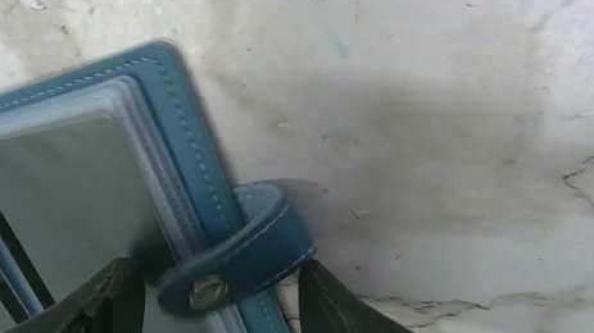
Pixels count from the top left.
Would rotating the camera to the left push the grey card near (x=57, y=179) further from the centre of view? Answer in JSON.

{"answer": "no"}

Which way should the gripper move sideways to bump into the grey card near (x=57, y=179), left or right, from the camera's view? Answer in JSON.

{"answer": "left"}

